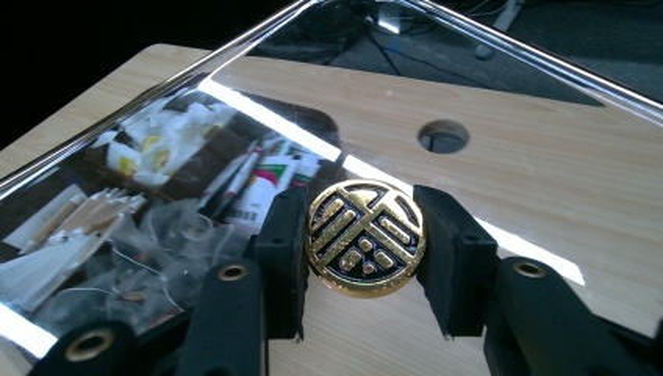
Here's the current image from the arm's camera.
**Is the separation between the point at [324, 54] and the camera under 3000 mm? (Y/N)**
Y

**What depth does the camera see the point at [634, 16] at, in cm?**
146.7 cm

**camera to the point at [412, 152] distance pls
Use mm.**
334 mm

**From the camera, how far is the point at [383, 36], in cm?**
174.5 cm

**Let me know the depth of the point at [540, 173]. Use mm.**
293 mm

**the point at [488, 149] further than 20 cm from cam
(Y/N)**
Y

